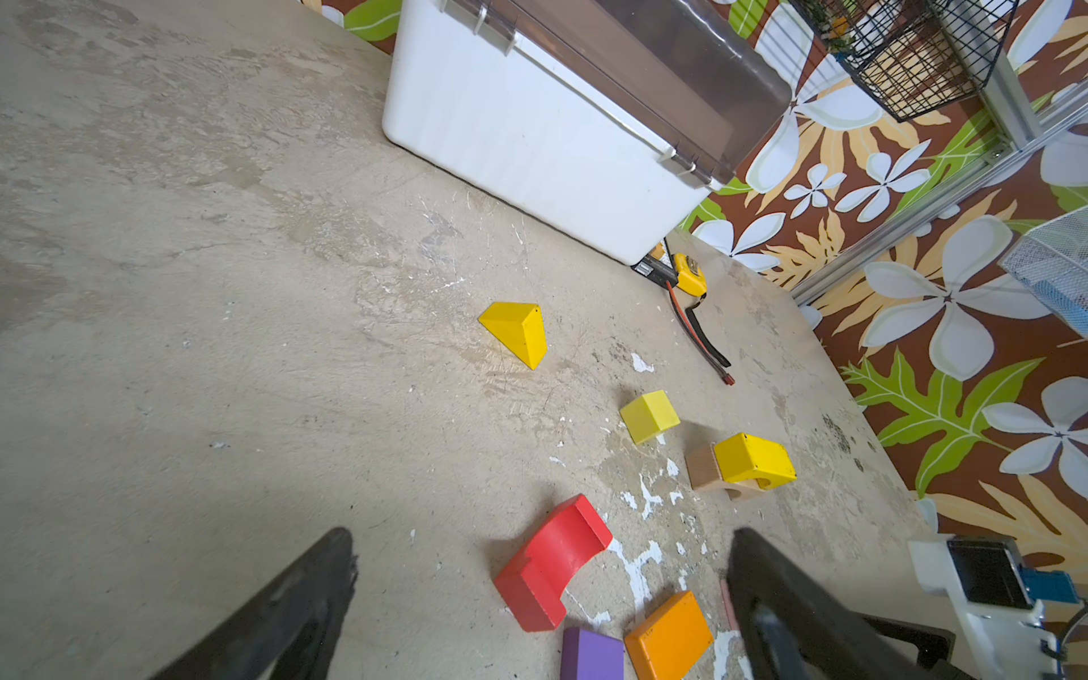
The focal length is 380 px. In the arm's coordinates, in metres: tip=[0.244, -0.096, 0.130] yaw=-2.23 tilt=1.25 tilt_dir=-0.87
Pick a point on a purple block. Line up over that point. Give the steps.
Purple block: pixel (591, 650)
Going straight down, the gripper lands at: (395, 622)
Gap right in the picture: about 0.099 m
Gap up in the picture: about -0.008 m
Picture right, in the arm's axes = (cos(yaw), sin(yaw)) = (cos(-2.23), sin(-2.23)) = (-0.612, -0.790)
Picture up, in the arm's axes = (-sin(yaw), cos(yaw)) = (0.790, -0.612)
Move = gap right * picture right + gap up * picture up = 0.099 * (-0.612, -0.790) + (-0.008) * (0.790, -0.612) = (-0.067, -0.073) m
New position = tip + move = (0.244, -0.096) + (-0.067, -0.073) = (0.177, -0.169) m
Length of the move = sqrt((-0.067)^2 + (-0.073)^2) = 0.099 m
Lined up before the move (within 0.02 m)? 0.099 >= 0.02, so no
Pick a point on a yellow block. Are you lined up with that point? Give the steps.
Yellow block: pixel (511, 319)
Going straight down, the gripper lands at: (395, 622)
Gap right in the picture: about 0.039 m
Gap up in the picture: about 0.175 m
Picture right, in the arm's axes = (cos(yaw), sin(yaw)) = (cos(-2.23), sin(-2.23)) = (-0.612, -0.790)
Picture up, in the arm's axes = (-sin(yaw), cos(yaw)) = (0.790, -0.612)
Move = gap right * picture right + gap up * picture up = 0.039 * (-0.612, -0.790) + 0.175 * (0.790, -0.612) = (0.114, -0.138) m
New position = tip + move = (0.244, -0.096) + (0.114, -0.138) = (0.358, -0.234) m
Length of the move = sqrt(0.114^2 + (-0.138)^2) = 0.179 m
Lined up (within 0.02 m)? 0.179 >= 0.02, so no
